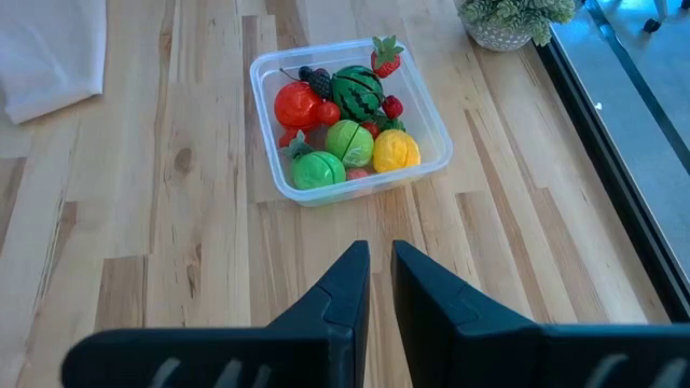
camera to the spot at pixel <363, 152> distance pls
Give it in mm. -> 371 mm.
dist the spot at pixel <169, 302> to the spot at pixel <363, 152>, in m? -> 0.241 m.
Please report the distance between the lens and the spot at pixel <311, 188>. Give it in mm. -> 358 mm.
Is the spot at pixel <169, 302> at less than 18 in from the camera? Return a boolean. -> True
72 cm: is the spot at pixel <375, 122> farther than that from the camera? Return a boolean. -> False
